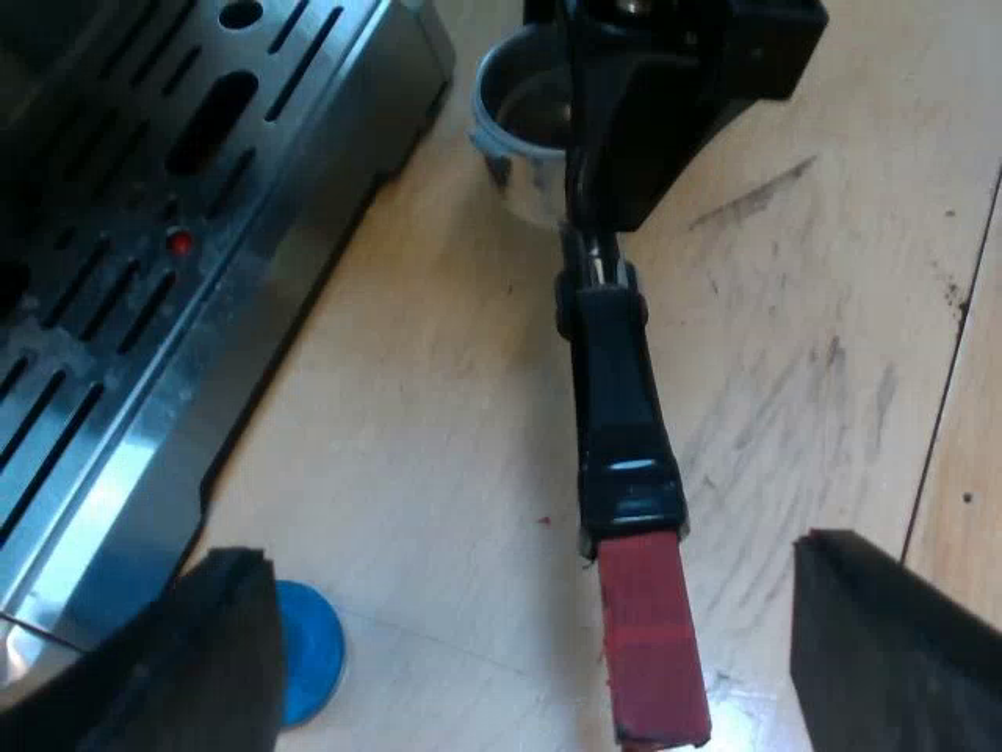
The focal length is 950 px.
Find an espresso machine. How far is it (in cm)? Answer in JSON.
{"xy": [157, 267], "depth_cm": 34.3}
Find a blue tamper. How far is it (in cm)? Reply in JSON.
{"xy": [310, 650], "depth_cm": 31.7}
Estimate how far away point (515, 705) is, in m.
0.322
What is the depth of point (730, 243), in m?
0.399
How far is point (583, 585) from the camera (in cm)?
33.9
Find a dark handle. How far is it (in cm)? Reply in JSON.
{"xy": [619, 392], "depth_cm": 24.0}
